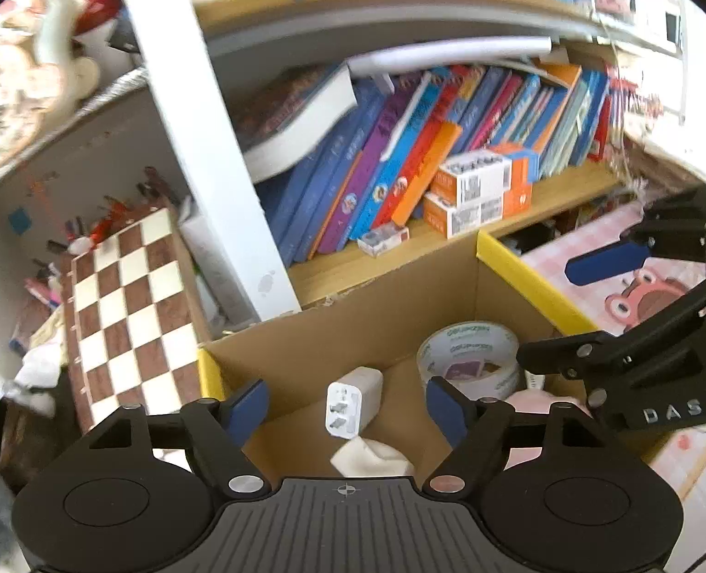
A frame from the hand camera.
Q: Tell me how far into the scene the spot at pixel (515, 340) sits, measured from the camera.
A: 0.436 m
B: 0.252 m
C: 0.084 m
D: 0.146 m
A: B
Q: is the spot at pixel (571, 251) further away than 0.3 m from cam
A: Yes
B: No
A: A
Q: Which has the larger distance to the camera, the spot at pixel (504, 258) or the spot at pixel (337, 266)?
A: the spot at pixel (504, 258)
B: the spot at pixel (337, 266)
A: B
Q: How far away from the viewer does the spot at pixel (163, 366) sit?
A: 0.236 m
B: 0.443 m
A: A
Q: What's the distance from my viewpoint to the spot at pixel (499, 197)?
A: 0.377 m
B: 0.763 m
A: A
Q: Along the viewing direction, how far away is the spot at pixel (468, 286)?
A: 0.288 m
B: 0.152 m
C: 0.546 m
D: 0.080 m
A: A
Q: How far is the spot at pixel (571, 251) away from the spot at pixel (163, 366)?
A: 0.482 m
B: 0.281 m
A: A
